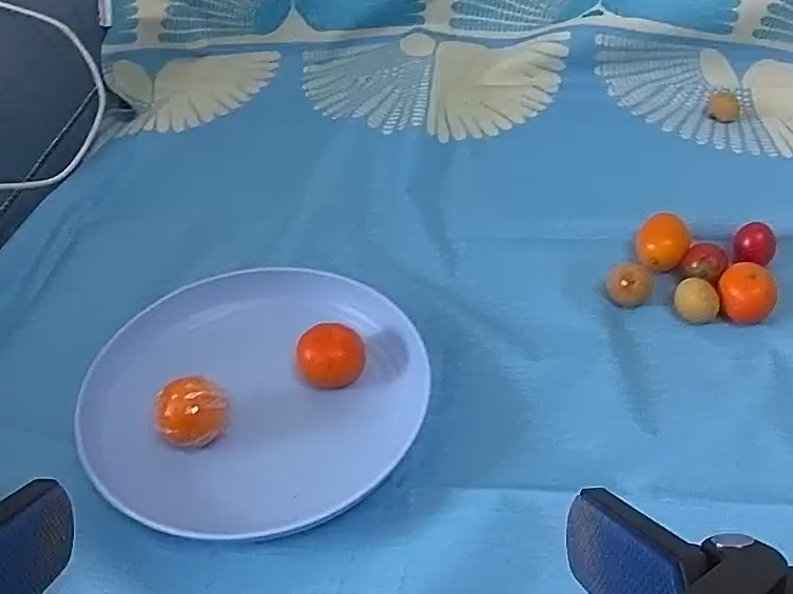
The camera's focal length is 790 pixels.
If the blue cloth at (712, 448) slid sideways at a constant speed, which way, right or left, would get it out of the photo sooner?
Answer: right
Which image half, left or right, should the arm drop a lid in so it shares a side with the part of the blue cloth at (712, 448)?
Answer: right
